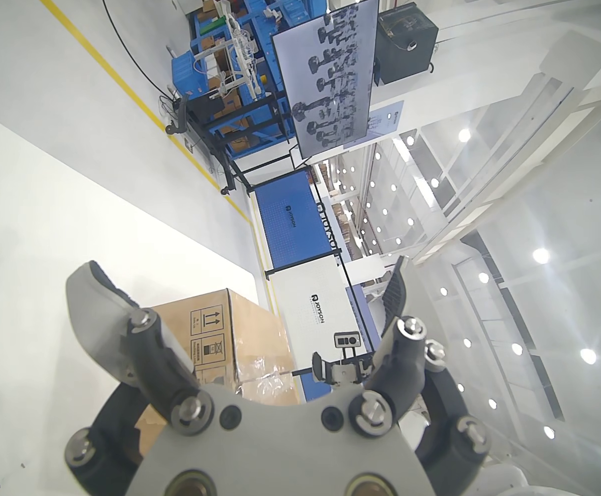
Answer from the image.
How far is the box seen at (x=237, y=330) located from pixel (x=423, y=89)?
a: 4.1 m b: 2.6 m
a

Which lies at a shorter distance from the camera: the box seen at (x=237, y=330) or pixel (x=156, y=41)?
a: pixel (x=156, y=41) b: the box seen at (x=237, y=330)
b

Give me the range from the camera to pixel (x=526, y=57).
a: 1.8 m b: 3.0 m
b

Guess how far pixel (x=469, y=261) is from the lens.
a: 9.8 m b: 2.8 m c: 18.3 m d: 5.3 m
d

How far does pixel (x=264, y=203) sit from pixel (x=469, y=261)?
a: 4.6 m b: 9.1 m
a

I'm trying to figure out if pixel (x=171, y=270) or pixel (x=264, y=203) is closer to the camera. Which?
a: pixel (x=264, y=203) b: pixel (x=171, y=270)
b

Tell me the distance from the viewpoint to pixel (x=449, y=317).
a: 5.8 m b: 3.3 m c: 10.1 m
a

